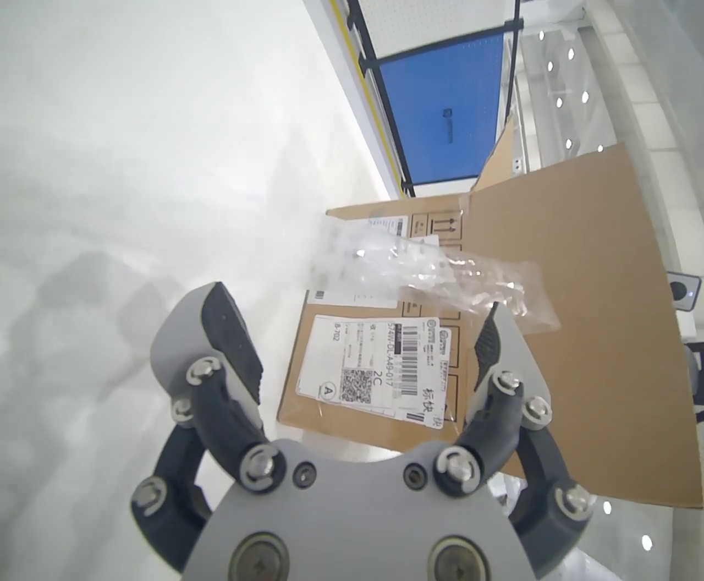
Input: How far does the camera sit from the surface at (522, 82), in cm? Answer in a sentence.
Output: In this image, the depth of the surface at (522, 82) is roughly 494.9cm.
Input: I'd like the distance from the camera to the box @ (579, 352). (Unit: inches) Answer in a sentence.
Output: The depth of the box @ (579, 352) is 5.9in.
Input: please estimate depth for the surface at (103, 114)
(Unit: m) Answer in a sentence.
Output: The estimated depth of the surface at (103, 114) from the camera is 0.115m.
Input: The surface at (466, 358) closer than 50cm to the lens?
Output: Yes.
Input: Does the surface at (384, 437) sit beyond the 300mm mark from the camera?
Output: No.
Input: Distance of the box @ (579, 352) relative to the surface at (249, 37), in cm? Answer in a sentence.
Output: The distance separating the surface at (249, 37) and the box @ (579, 352) is roughly 32.6cm.
